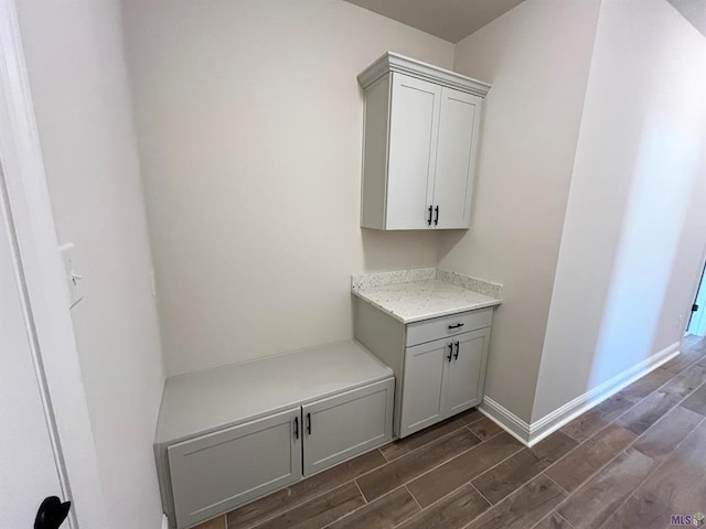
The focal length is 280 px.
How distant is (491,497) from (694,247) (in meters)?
3.02

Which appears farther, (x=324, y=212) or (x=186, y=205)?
(x=324, y=212)

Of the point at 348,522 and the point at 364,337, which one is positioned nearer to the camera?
the point at 348,522

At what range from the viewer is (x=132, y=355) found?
98 centimetres

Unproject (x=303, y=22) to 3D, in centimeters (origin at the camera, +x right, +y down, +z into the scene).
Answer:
(-29, -144, 166)

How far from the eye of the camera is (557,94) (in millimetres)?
1554

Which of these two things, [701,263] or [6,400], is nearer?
[6,400]

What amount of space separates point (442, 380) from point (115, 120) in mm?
2125

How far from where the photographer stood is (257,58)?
5.18 feet

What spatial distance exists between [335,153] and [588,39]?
1.45 metres

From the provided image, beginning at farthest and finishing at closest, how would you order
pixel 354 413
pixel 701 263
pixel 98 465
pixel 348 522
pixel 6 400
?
pixel 701 263 → pixel 354 413 → pixel 348 522 → pixel 98 465 → pixel 6 400

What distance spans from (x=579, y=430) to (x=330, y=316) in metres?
1.91

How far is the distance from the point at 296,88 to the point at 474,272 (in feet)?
5.76

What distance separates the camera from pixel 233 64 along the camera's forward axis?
5.03 feet

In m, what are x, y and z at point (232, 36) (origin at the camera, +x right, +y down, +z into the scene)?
(-0.65, -1.23, 1.51)

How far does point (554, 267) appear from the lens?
1.60 meters

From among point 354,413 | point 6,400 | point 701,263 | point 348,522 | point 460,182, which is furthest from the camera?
point 701,263

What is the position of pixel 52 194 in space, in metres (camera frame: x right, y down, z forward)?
(-0.59, -0.14, 0.55)

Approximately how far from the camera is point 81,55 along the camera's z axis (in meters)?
0.73

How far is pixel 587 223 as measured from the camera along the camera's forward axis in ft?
5.47

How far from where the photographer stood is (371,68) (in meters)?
1.71

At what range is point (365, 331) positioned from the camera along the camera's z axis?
2.06m

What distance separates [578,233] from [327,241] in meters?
1.55
